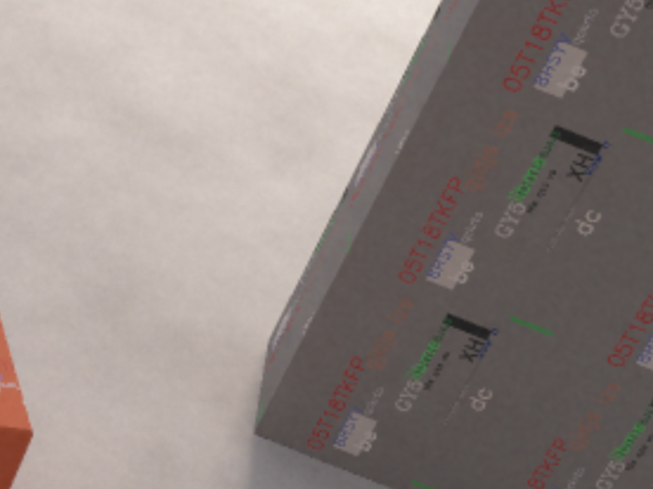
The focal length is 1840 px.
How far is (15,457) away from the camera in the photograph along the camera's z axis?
45.5 centimetres

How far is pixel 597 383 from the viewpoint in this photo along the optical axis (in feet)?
1.951

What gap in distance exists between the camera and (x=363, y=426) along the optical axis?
608 millimetres

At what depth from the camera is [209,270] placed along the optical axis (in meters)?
0.688

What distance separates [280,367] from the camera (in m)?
0.613

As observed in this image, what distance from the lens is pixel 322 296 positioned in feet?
1.929

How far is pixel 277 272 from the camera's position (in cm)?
70.7
